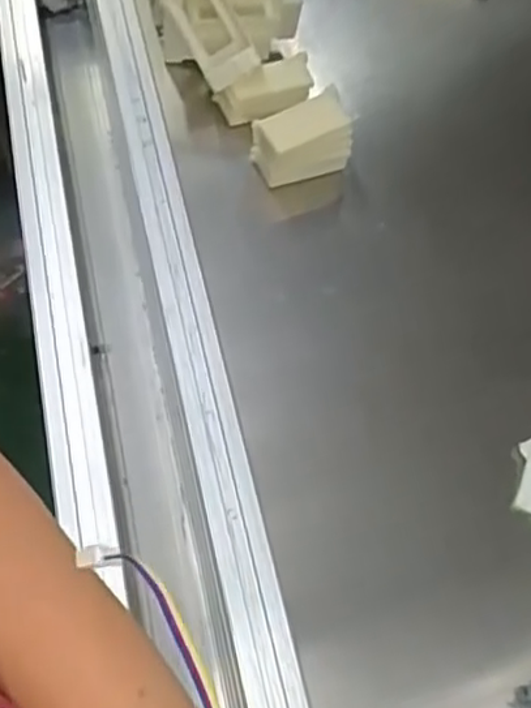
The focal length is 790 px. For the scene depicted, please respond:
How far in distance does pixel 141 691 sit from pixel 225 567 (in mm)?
110

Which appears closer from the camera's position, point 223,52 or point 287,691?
point 287,691

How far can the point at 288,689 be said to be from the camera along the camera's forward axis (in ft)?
1.172

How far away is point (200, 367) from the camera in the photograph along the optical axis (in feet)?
1.474

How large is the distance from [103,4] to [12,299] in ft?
3.420

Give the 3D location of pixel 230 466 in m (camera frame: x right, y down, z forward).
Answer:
(-0.019, 0.059, 0.418)

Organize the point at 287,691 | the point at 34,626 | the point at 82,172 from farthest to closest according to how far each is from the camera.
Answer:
1. the point at 82,172
2. the point at 287,691
3. the point at 34,626

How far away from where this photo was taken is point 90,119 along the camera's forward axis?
0.706 metres

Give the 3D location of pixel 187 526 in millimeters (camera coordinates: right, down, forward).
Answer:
(-52, 114, 521)

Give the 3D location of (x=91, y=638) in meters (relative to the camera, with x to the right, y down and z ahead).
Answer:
(-0.065, 0.106, 0.292)

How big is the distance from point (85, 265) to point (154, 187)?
0.770 feet

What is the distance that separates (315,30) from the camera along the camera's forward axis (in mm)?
777

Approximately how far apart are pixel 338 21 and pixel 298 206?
0.206m

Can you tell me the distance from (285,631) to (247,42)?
0.553 m

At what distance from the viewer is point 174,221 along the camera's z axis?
49.4 centimetres

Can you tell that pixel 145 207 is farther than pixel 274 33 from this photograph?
No

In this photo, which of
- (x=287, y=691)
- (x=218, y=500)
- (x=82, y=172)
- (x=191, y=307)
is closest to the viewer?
(x=287, y=691)

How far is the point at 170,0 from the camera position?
0.705 metres

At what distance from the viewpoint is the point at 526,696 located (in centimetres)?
48.3

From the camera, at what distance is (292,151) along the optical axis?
0.657m

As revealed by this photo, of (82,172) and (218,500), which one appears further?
(82,172)

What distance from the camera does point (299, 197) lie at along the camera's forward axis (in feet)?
2.340

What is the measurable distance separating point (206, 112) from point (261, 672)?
0.556 meters
